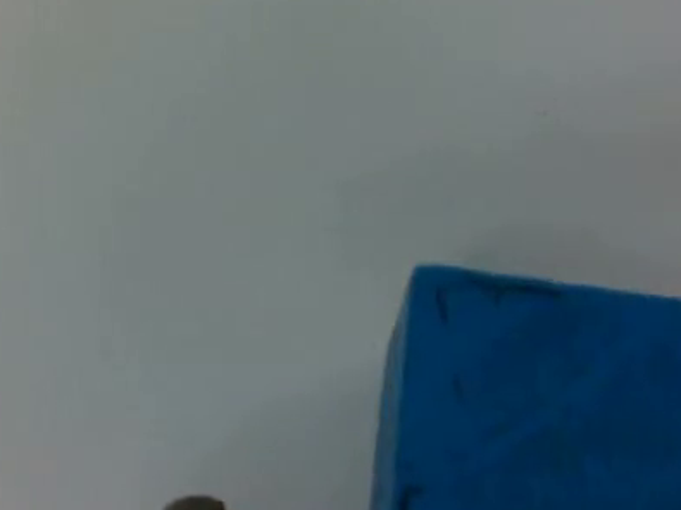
(1) i need the depth for the spot at (271, 7)
[a] 57 cm [b] 13 cm [c] 21 cm [d] 34 cm
Solution: c
(2) Find the depth of the spot at (597, 305).
[a] 8 cm [b] 22 cm [c] 13 cm [d] 5 cm
Solution: c
(3) The spot at (666, 147) — depth?
[a] 14 cm [b] 20 cm
Solution: b
